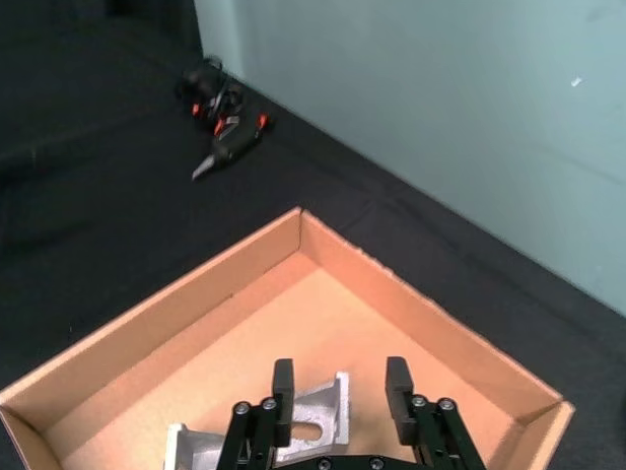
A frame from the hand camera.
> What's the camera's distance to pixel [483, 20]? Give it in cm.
Roughly 52.0 cm from the viewpoint.
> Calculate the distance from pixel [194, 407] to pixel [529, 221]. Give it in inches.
It comes to 22.2 in.
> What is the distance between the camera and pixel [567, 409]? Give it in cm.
Looks like 20.2 cm.
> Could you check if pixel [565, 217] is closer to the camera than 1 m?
yep
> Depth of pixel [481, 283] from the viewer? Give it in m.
0.305 m from the camera.
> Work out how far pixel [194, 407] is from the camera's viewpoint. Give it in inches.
The camera is 8.9 in from pixel [194, 407].
